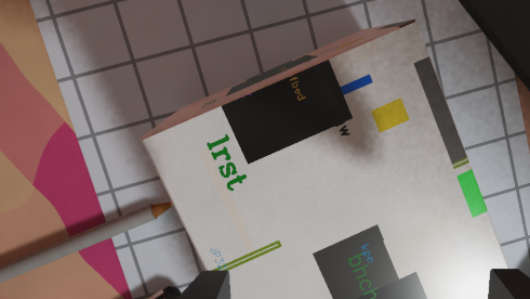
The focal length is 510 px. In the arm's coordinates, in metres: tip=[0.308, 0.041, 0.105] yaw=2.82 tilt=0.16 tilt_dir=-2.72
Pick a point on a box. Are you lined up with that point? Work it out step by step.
Box: at (342, 218)
Going straight down, the gripper lands at: (335, 232)
Offset right in the picture ~ 0.003 m
Offset up in the picture ~ 0.005 m
Picture right, in the arm's axes = (cos(yaw), sin(yaw)) = (cos(2.82), sin(2.82)) = (-0.949, 0.316)
Picture up, in the arm's axes = (-sin(yaw), cos(yaw)) = (-0.316, -0.949)
Move = offset right * picture right + offset up * picture up = 0.003 * (-0.949, 0.316) + 0.005 * (-0.316, -0.949) = (-0.004, -0.004) m
Goal = tip + move = (0.308, 0.041) + (-0.004, -0.004) = (0.304, 0.037) m
Distance to move = sqrt((-0.004)**2 + (-0.004)**2) = 0.006 m
Lined up (within 0.02 m)? 0.006 < 0.02, so yes
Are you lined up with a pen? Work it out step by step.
Pen: at (66, 247)
Going straight down, the gripper lands at: (335, 232)
Offset right in the picture ~ -0.127 m
Offset up in the picture ~ -0.033 m
Picture right, in the arm's axes = (cos(yaw), sin(yaw)) = (cos(2.82), sin(2.82)) = (-0.949, 0.316)
Picture up, in the arm's axes = (-sin(yaw), cos(yaw)) = (-0.316, -0.949)
Move = offset right * picture right + offset up * picture up = -0.127 * (-0.949, 0.316) + (-0.033) * (-0.316, -0.949) = (0.131, -0.009) m
Goal = tip + move = (0.308, 0.041) + (0.131, -0.009) = (0.439, 0.032) m
Distance to move = sqrt(0.131**2 + (-0.009)**2) = 0.131 m
Lined up (within 0.02 m)? 0.131 >= 0.02, so no
